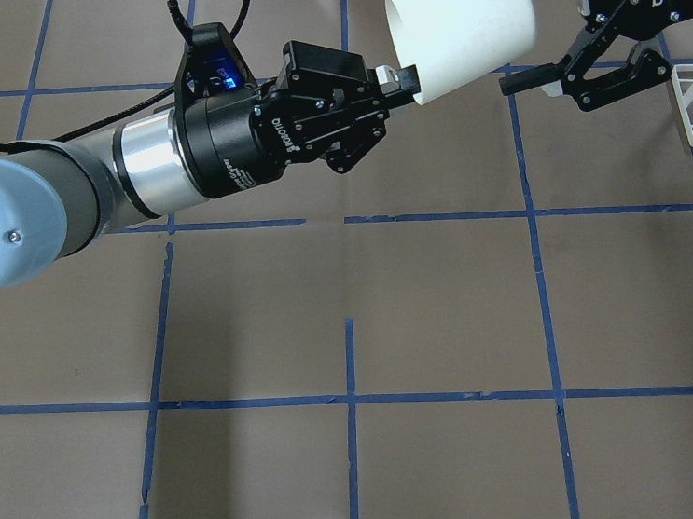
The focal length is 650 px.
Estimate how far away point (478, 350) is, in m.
0.802
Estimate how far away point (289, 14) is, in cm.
103.8
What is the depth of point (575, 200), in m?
0.875
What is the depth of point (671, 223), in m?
0.861
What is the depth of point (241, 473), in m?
0.754
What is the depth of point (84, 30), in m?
1.048
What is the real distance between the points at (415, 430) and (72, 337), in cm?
44.7
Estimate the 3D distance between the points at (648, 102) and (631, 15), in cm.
60.8
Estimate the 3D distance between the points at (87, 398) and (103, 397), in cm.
2.1
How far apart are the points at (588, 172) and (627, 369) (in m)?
0.272
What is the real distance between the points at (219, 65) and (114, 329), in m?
0.456
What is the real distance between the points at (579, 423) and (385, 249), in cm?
31.4
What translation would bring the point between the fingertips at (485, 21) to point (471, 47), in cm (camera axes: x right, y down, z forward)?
-1.3, 2.3, -1.9
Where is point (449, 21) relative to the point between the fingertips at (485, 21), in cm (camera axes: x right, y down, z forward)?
-2.9, 0.8, -2.6
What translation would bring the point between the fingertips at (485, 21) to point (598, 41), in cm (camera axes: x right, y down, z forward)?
6.6, 1.9, -2.0
